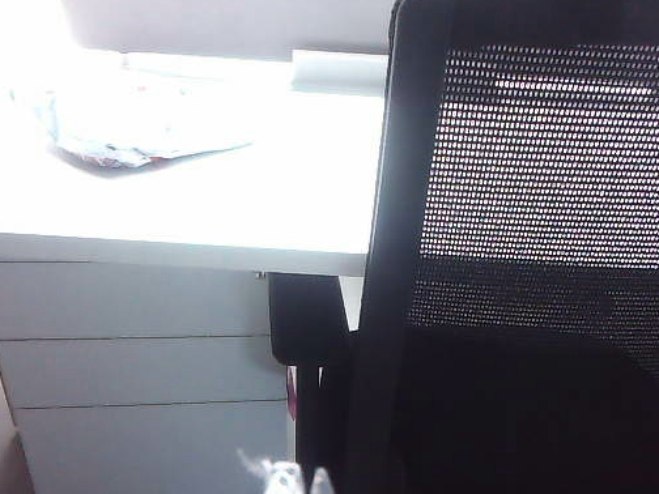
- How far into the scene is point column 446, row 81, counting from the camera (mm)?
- 345mm.
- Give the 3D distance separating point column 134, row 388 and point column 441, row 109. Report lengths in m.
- 0.743m.
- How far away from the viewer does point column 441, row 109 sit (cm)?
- 35.6cm.
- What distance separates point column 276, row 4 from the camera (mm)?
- 1077mm.
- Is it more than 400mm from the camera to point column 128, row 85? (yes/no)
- Yes.
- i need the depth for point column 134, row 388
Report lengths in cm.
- 92.8cm.
